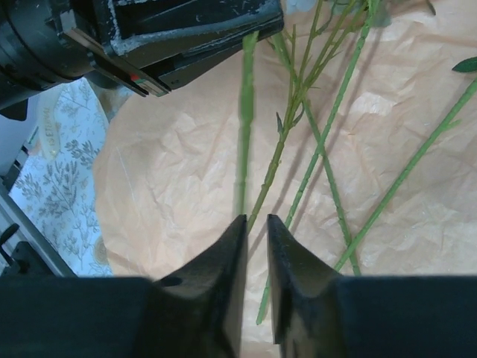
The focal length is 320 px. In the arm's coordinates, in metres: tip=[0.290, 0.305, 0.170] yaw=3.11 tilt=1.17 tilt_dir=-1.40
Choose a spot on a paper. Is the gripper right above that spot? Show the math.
Paper: pixel (475, 218)
Going straight down, the gripper lands at: (337, 243)
Gap right in the image ≈ 0.107 m
Gap up in the image ≈ 0.014 m
Image right, in the arm's axes = (cos(yaw), sin(yaw)) = (cos(3.11), sin(3.11)) = (-1.000, 0.032)
Image up, in the arm's axes = (-sin(yaw), cos(yaw)) = (-0.032, -1.000)
Move = gap right × image right + gap up × image up = 0.107 × (-1.000, 0.032) + 0.014 × (-0.032, -1.000) = (-0.107, -0.011) m
Target = tip + move = (0.290, 0.305) + (-0.107, -0.011) = (0.183, 0.294) m
Distance to move = √((-0.107)² + (-0.011)²) = 0.108 m
Lined up (within 0.02 m)? 0.108 ≥ 0.02, so no
